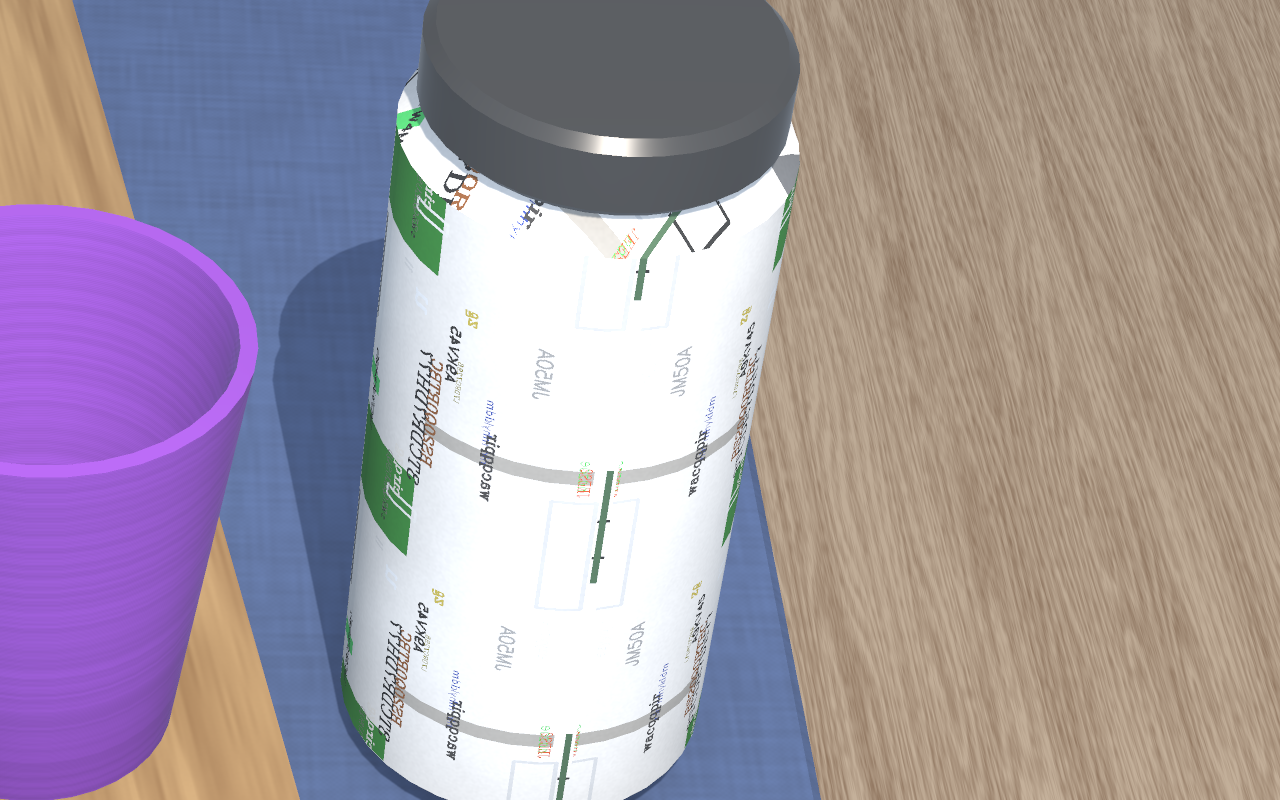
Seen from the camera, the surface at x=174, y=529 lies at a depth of 632 millimetres.
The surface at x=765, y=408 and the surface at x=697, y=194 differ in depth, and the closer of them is the surface at x=697, y=194.
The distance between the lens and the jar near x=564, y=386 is 610 millimetres.
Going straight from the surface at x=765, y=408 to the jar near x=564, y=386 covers 1574 millimetres.
